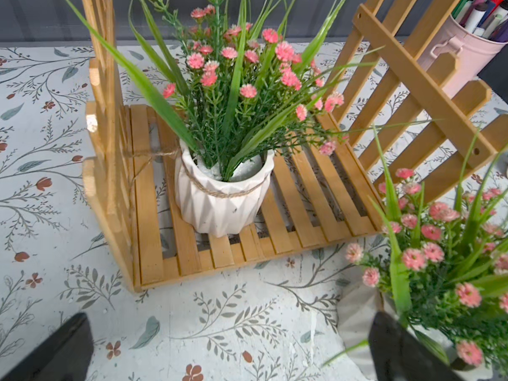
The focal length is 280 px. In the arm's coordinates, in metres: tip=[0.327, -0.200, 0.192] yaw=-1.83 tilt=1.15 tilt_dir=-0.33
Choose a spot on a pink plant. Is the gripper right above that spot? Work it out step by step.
Pink plant: pixel (470, 296)
Going straight down, the gripper lands at: (193, 373)
Offset right in the picture ≈ 0.138 m
Offset up in the picture ≈ 0.023 m
Picture right, in the arm's axes = (cos(yaw), sin(yaw)) = (cos(-1.83), sin(-1.83)) = (-0.256, -0.967)
Picture up, in the arm's axes = (-sin(yaw), cos(yaw)) = (0.967, -0.256)
Move = offset right · picture right + offset up · picture up = 0.138 · (-0.256, -0.967) + 0.023 · (0.967, -0.256) = (-0.013, -0.139) m
Goal = tip + move = (0.327, -0.200) + (-0.013, -0.139) = (0.314, -0.339) m
Length of the move = √((-0.013)² + (-0.139)²) = 0.140 m
Lined up (within 0.02 m)? 0.140 ≥ 0.02, so no
